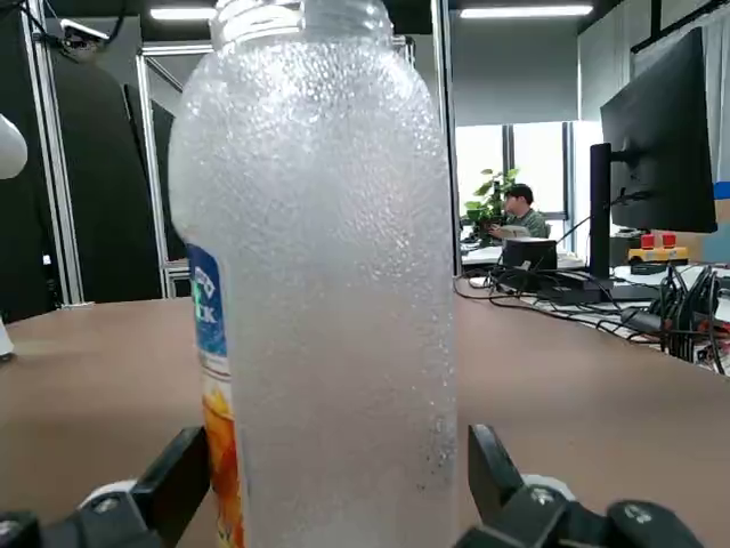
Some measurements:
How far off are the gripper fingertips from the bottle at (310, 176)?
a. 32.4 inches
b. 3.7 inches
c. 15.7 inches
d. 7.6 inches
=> b
